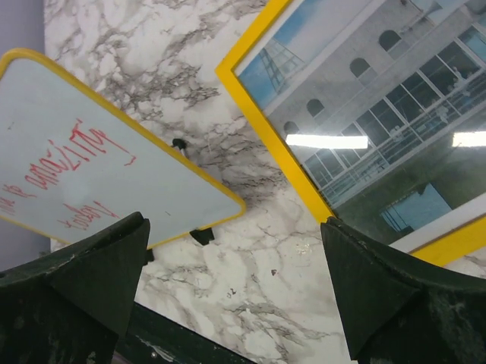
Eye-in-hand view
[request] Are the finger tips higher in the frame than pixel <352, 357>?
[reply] yes
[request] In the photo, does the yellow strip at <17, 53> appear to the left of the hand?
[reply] yes
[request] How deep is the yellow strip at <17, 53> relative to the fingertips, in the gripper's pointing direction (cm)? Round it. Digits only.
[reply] 14
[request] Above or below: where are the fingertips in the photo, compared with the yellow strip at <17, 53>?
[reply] below
